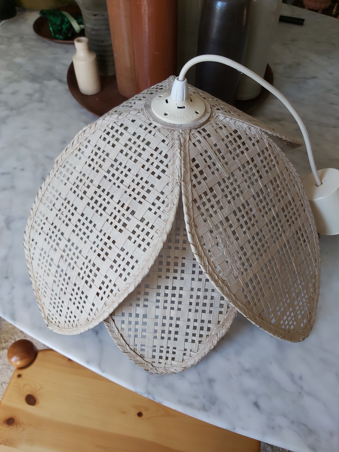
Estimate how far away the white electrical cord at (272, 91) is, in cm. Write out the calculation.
Edge pixels: (178, 75), (321, 182)
Physical span ≈ 21.5 cm
Span in the image = √((321 − 178)² + (182 − 75)²) = 179 px
Focal length ≈ 340 px
Depth = focal length × physical span / span in the image = 340 × 21.5 / 179 = 40.8 cm
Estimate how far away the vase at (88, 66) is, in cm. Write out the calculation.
Edge pixels: (80, 36), (90, 95)
Physical span ≈ 12.0 cm
Span in the image = √((90 − 80)² + (95 − 36)²) = 60 px
Depth = focal length × physical span / span in the image = 340 × 12.0 / 60 = 68.0 cm
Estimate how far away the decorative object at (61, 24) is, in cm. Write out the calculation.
Edge pixels: (39, 15), (81, 15)
Physical span ≈ 10.9 cm
Span in the image = 81 − 39 = 42 px
Depth = focal length × physical span / span in the image = 340 × 10.9 / 42 = 88.2 cm
